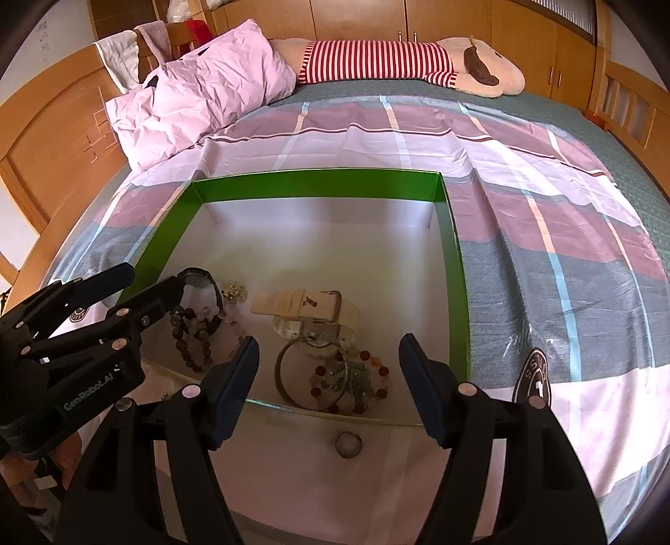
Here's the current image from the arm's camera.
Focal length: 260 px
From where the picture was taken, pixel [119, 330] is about 3.2 inches away.
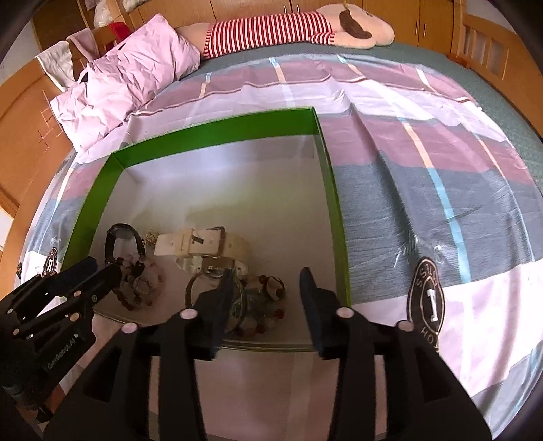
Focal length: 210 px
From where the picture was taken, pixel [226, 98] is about 15.0 inches away.
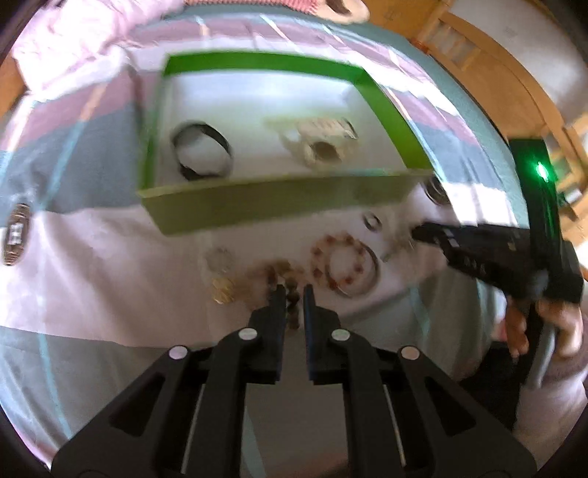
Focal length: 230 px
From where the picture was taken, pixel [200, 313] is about 6.5 inches away.
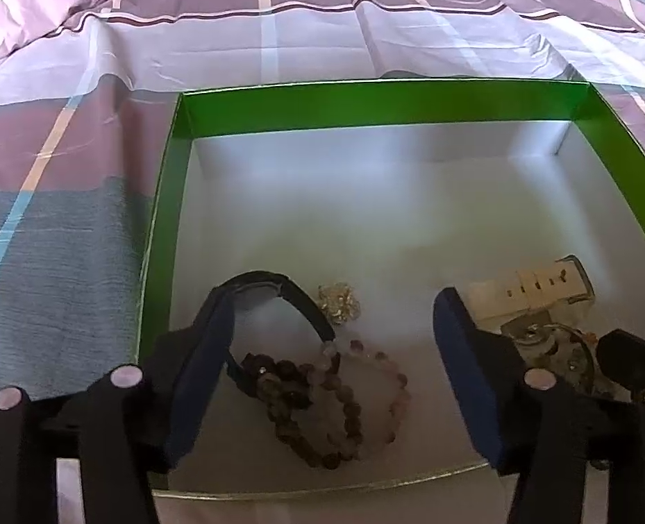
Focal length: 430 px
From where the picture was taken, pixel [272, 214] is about 10.4 inches away.
